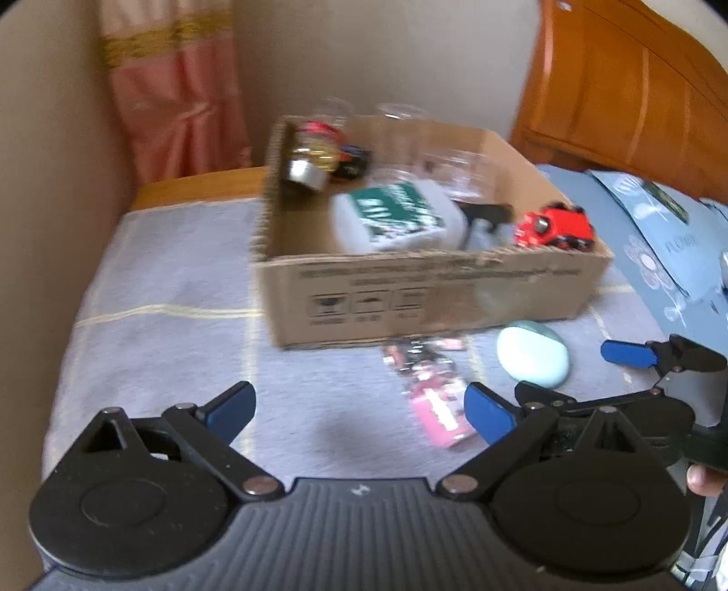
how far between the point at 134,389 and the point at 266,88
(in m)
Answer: Just about 0.797 m.
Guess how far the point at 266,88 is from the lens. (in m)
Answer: The camera is 0.698 m from the point at 266,88.
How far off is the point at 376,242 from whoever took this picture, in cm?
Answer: Maybe 21.4 cm.
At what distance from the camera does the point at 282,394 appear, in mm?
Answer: Roughly 196 mm.
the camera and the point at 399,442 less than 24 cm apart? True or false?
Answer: True.
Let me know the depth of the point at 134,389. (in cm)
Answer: That's 18.0 cm.
